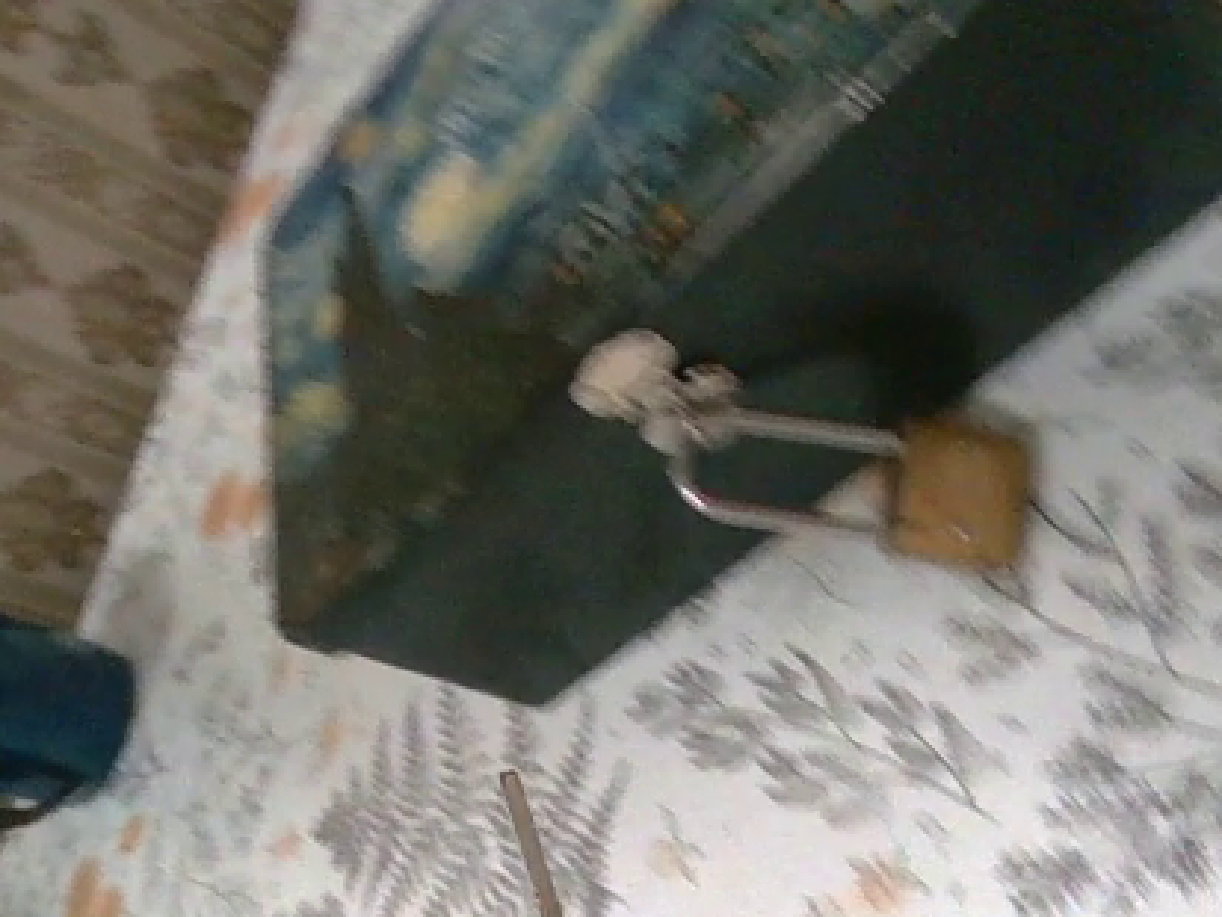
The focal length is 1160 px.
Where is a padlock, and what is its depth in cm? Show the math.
Pixel: (957, 474)
Endpoints: (576, 399), (1025, 516)
Apparent size = √((1025 - 576)² + (516 - 399)²) = 464 px
Real size ≈ 9.8 cm
Depth = focal length · real size / apparent size = 1160 · 9.8 / 464 = 24.5 cm
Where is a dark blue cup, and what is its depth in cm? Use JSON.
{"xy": [19, 711], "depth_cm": 53.7}
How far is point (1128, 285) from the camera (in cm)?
24.4
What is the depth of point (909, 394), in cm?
26.0
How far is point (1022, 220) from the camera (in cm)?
22.4
